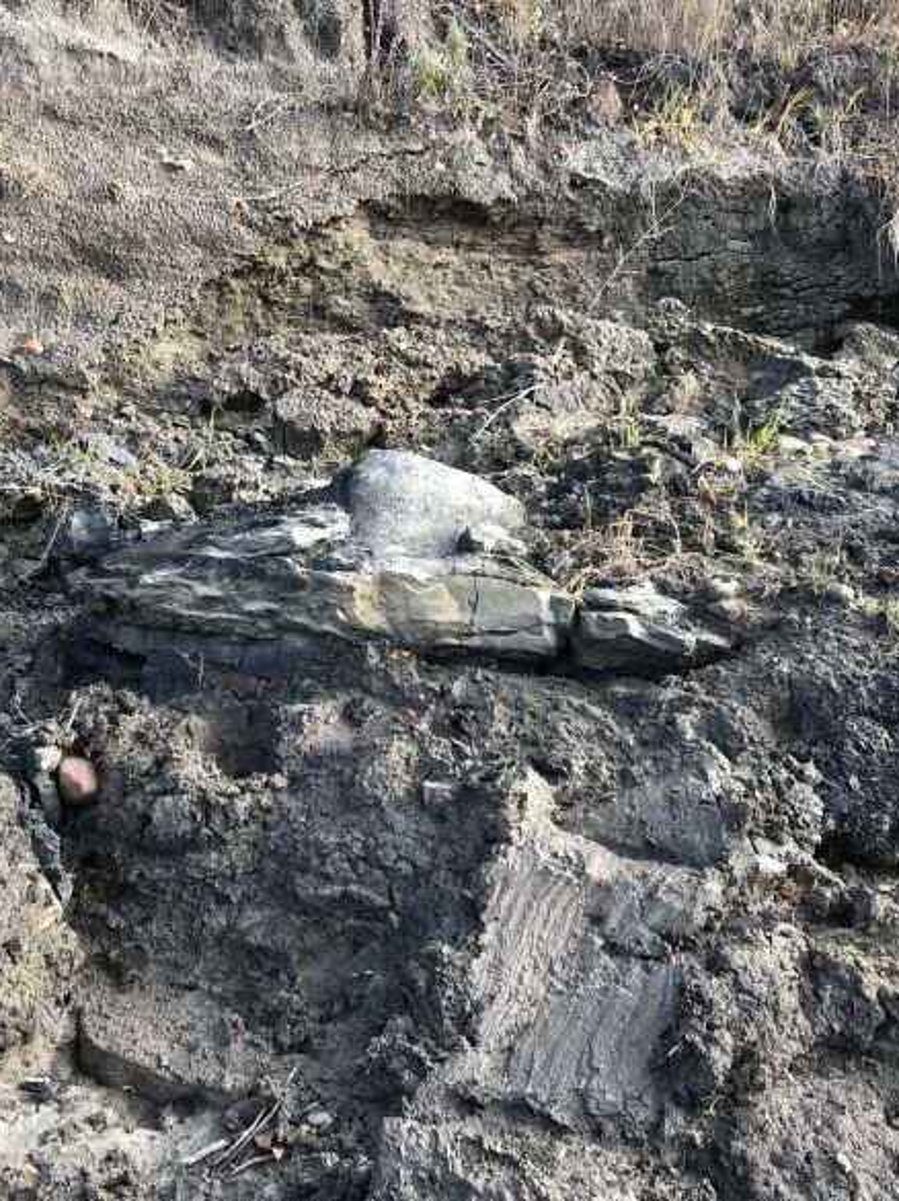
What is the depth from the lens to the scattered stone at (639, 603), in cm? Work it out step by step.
Edges: (581, 593), (686, 608)
True span across the line of sight ≈ 20.1 cm
Span in the image = √((686 - 581)² + (608 - 593)²) = 106 px
Focal length ≈ 1460 px
Distance from the camera = focal length × true span / span in the image = 1460 × 20.1 / 106 = 276.8 cm
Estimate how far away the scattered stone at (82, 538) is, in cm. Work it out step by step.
Edges: (56, 534), (120, 533)
True span across the line of sight ≈ 13.7 cm
Span in the image = √((120 - 56)² + (534 - 533)²) = 64 px
Distance from the camera = focal length × true span / span in the image = 1460 × 13.7 / 64 = 312.5 cm
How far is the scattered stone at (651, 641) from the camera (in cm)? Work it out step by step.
Edges: (569, 644), (730, 644)
True span across the line of sight ≈ 29.9 cm
Span in the image = 730 - 569 = 161 px
Distance from the camera = focal length × true span / span in the image = 1460 × 29.9 / 161 = 271.1 cm
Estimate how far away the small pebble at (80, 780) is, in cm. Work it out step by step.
Edges: (77, 755), (77, 805)
True span across the line of sight ≈ 8.9 cm
Span in the image = 805 - 755 = 50 px
Distance from the camera = focal length × true span / span in the image = 1460 × 8.9 / 50 = 259.9 cm
